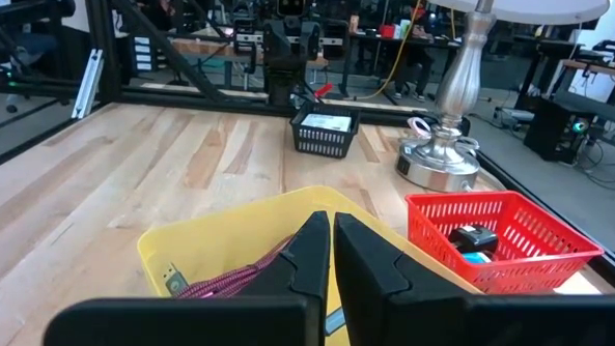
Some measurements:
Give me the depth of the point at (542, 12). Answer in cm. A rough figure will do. 44 cm.
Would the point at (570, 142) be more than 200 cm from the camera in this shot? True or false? True.
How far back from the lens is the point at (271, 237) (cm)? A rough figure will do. 33 cm.
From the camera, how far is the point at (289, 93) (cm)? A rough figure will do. 74 cm.
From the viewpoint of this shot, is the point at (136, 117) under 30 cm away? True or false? False.
